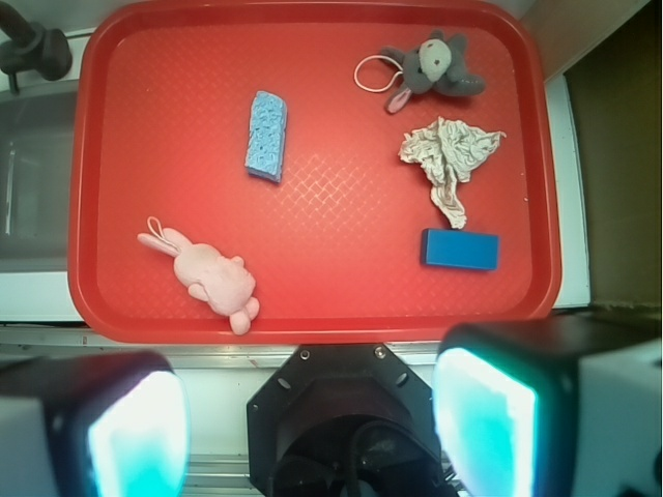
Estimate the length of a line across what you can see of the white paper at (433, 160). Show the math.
Real span ~ 6.2 cm
Opposite edges: (400, 145), (469, 176)
Span in pixels = sqrt((469 - 400)**2 + (176 - 145)**2) = 76 px
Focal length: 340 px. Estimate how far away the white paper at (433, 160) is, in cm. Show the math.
Depth = focal length * real span / span in pixels = 340 * 6.2 / 76 = 27.7 cm
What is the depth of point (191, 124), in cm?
29.3
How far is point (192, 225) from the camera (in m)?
0.288
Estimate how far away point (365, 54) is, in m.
0.301
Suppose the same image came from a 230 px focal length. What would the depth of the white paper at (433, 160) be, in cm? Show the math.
Depth = focal length * real span / span in pixels = 230 * 6.2 / 76 = 18.8 cm
